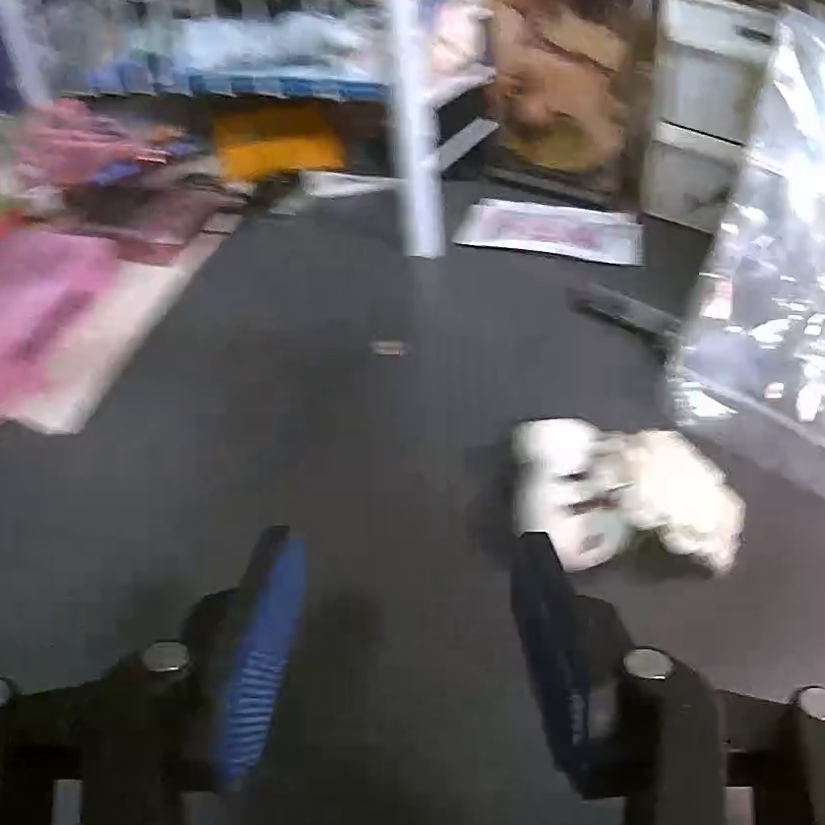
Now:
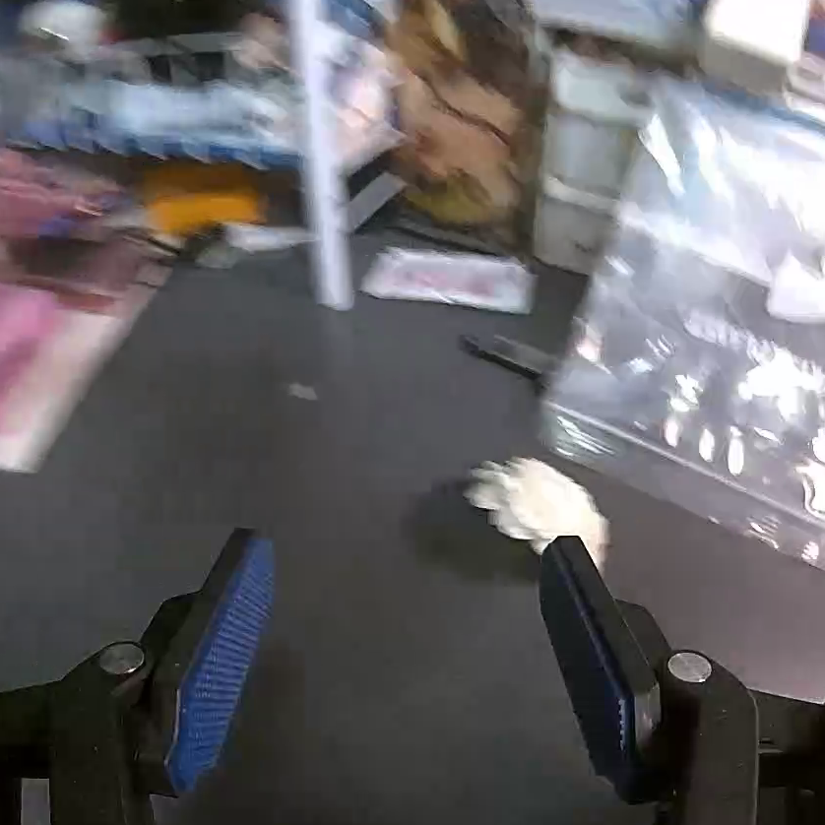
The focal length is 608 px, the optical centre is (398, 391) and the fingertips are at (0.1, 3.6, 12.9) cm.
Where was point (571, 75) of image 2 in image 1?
[682, 7]
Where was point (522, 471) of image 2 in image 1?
[644, 444]
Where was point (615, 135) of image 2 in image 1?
[734, 74]
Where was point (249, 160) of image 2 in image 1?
[328, 94]
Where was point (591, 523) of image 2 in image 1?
[722, 505]
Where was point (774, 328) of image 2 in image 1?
out of view
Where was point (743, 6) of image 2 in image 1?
out of view
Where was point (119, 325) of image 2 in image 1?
[183, 275]
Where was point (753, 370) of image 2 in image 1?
out of view
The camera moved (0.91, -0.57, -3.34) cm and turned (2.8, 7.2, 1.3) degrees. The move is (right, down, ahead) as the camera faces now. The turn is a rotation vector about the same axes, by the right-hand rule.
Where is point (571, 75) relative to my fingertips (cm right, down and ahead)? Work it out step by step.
In image 1: (682, 7)
Lens distortion: too large to triangulate
Depth ≈ 26.4 cm
Right of the camera ≈ 8.6 cm
Down from the camera ≈ -15.7 cm
From the fingertips = (right, down, depth) - fingertips = (8.6, -15.7, 26.4) - (0.1, 3.6, 12.9) = (8.5, -19.3, 13.5) cm
Between the fingers? no
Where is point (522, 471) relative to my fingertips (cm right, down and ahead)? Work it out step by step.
In image 1: (644, 444)
Lens distortion: too large to triangulate
Depth ≈ 20.6 cm
Right of the camera = (x - centre x) · depth / focal length = (522 - 398) · 20.6 / 608 = 4.2 cm
Down from the camera = (y - centre y) · depth / focal length = (471 - 391) · 20.6 / 608 = 2.7 cm
From the fingertips = (right, down, depth) - fingertips = (4.2, 2.7, 20.6) - (0.1, 3.6, 12.9) = (4.1, -0.9, 7.7) cm
Between the fingers? no
